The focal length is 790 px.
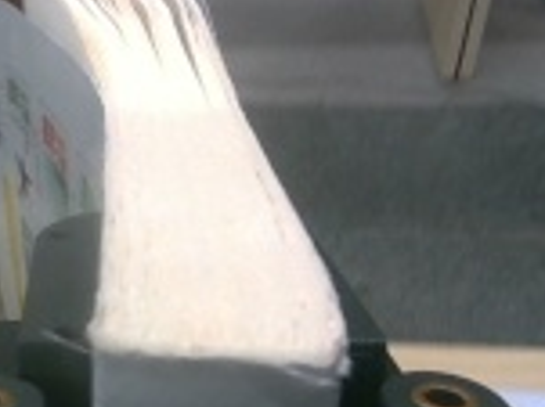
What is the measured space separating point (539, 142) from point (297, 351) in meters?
1.568

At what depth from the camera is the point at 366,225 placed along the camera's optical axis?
139.5 cm

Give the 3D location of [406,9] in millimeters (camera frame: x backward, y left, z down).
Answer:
(-1883, -285, -438)

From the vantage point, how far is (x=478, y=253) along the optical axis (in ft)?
4.467

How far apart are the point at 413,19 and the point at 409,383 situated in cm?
184.4

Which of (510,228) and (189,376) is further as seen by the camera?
(510,228)

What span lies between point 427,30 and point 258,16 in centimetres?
37.2

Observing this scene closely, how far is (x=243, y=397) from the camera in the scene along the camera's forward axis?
2.68 inches

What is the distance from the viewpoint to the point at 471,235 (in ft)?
4.551

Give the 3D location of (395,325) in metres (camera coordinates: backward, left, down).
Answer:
(-1.249, -0.176, 0.186)

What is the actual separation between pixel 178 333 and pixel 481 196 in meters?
1.433

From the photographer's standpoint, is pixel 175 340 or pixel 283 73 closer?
pixel 175 340

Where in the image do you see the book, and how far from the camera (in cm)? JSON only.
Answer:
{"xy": [200, 243], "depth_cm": 8.0}

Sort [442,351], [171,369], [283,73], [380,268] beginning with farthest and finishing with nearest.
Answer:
[283,73] > [380,268] > [442,351] > [171,369]

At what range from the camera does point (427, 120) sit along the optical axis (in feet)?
5.240

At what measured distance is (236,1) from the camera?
1.921 m

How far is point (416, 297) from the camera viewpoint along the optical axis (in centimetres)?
129.1

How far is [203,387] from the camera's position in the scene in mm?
67
